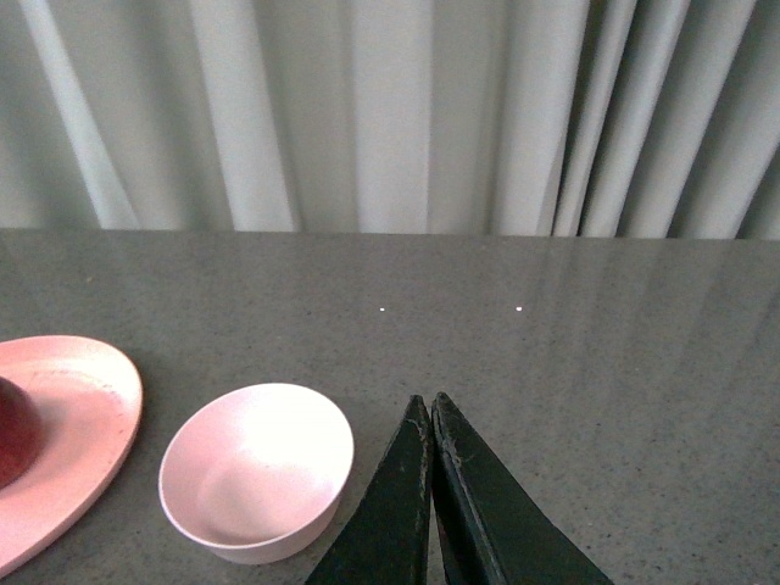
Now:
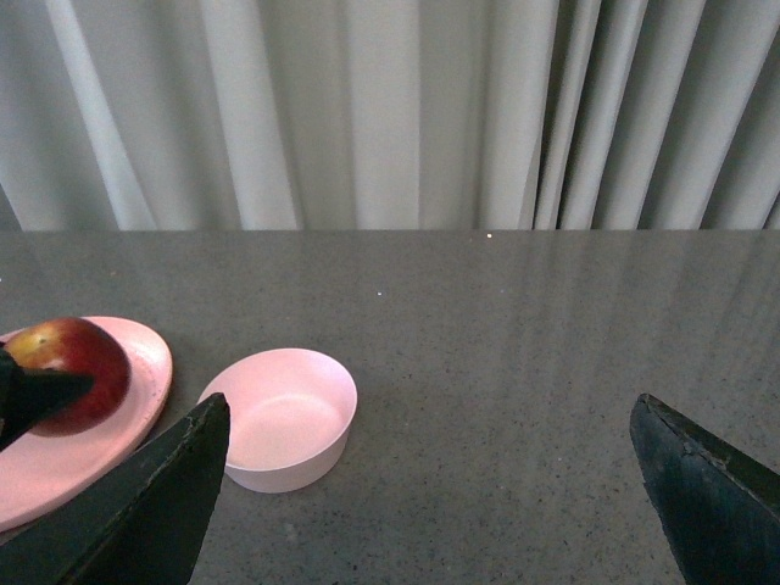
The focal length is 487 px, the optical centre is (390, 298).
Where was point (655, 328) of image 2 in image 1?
[692, 357]
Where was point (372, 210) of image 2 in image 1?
[375, 211]
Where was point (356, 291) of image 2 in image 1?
[356, 306]
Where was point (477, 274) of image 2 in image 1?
[491, 288]
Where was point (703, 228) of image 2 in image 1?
[741, 238]
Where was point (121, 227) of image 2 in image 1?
[102, 224]
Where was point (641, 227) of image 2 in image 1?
[671, 235]
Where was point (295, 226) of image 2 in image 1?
[291, 227]
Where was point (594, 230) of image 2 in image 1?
[619, 239]
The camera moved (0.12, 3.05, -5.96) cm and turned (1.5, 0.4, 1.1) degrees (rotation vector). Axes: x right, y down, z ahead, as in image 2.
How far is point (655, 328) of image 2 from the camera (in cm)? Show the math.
In image 1: (692, 357)
Lens distortion: small
Corrected for the turn = (692, 357) rotated by (-1.5, -0.4, -1.1) degrees = (690, 364)
Disparity in y = 364 − 328 = 36 px
Pixels from centre = 364 − 298 = 66 px
Depth = (focal length × move down − pixels from centre × move ahead) / disparity = (487 × 3.05 − 66 × (-5.96)) / 36 = (1485.35 − (-393.36)) / 36 = 1878.71 / 36 = 52.2 cm
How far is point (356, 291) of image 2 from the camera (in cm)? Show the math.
In image 1: (356, 306)
Lens distortion: small
Corrected for the turn = (356, 306) rotated by (-1.5, -0.4, -1.1) degrees = (353, 319)
Disparity in y = 319 − 291 = 28 px
Pixels from centre = 319 − 298 = 21 px
Depth = (focal length × move down − pixels from centre × move ahead) / disparity = (487 × 3.05 − 21 × (-5.96)) / 28 = (1485.35 − (-125.16)) / 28 = 1610.51 / 28 = 57.5 cm
